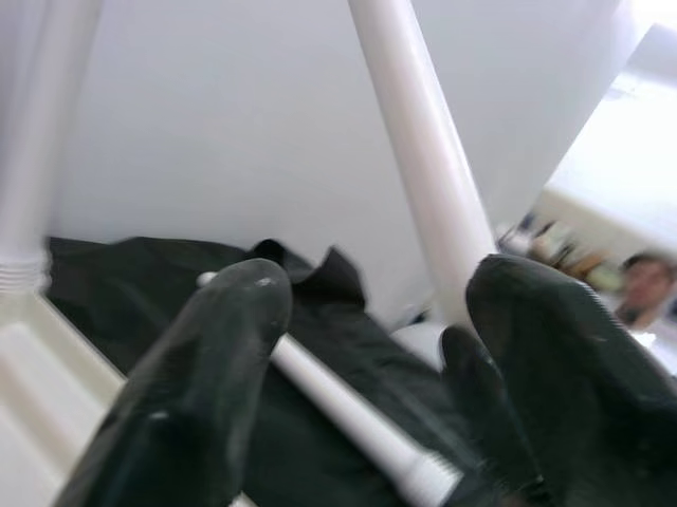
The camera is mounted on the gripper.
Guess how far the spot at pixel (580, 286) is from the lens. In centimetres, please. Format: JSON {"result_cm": 7.2}
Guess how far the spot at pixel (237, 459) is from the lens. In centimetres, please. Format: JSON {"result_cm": 6.7}
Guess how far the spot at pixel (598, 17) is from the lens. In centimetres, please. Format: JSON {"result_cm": 95.3}
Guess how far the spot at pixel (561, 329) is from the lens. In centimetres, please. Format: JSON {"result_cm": 6.6}
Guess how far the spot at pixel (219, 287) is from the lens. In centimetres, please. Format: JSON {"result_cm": 7.9}
